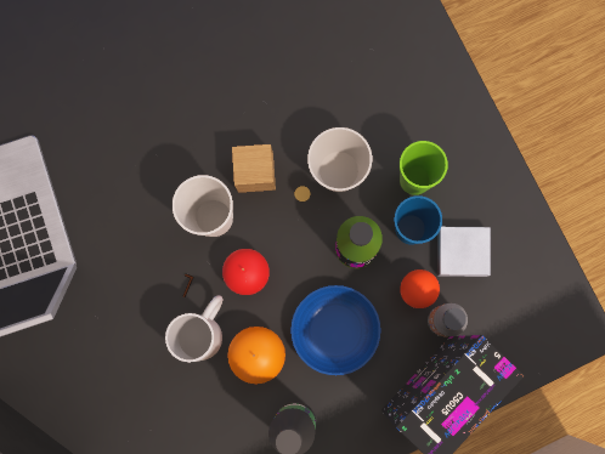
Depth estimate for the bowl at 335,330, please.
=> 1123 millimetres
From the camera's point of view, is the point at 9,200 more than 800 millimetres away?
=> Yep
Range to the point at 46,7?
=> 1214 millimetres
